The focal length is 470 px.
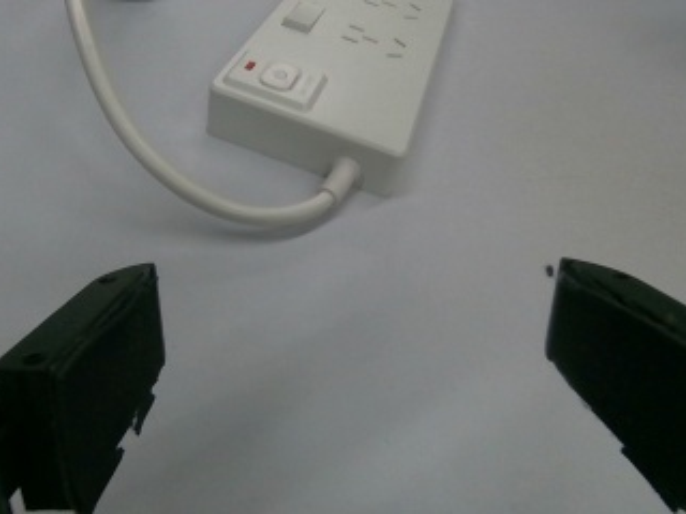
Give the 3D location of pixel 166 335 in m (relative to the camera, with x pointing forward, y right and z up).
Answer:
(0.145, -0.057, -0.025)

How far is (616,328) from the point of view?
8.0cm

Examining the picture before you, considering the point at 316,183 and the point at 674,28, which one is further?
the point at 674,28

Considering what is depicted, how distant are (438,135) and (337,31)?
7.3 centimetres

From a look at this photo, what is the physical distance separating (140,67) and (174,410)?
17.2 cm

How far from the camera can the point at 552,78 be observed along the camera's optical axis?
303 millimetres

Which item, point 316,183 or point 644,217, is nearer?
point 316,183

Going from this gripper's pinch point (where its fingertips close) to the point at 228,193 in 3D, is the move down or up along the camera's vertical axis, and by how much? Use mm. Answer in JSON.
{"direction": "up", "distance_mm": 33}

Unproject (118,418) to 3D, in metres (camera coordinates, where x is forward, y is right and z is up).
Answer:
(0.073, -0.037, -0.027)

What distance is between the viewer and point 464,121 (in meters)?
0.255

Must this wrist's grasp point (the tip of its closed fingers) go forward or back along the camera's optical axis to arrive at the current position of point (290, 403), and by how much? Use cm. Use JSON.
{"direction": "forward", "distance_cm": 2.9}

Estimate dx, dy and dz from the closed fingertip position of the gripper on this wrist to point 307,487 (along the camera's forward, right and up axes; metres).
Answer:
(0.016, -0.011, -0.057)

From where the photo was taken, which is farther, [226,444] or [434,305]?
[434,305]

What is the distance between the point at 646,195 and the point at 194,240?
22.7 centimetres

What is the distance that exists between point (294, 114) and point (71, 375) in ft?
0.482

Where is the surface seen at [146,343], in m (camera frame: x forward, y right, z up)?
(0.083, -0.036, -0.016)

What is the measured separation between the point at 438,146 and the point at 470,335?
10.5 centimetres

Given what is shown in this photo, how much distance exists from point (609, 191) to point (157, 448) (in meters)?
0.238

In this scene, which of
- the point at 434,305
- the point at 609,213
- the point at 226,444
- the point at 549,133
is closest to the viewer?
the point at 226,444

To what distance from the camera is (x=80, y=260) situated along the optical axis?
0.505ft

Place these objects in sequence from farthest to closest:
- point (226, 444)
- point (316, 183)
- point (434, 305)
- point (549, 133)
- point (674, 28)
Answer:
point (674, 28) > point (549, 133) > point (316, 183) > point (434, 305) > point (226, 444)

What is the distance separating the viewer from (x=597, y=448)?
15.8cm

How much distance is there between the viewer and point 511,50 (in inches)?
12.41

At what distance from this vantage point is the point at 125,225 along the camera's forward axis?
166 millimetres

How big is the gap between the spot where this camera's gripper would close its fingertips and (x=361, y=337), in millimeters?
53

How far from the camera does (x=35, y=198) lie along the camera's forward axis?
164 millimetres

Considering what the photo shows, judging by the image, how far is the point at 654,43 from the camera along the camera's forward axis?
0.370 metres
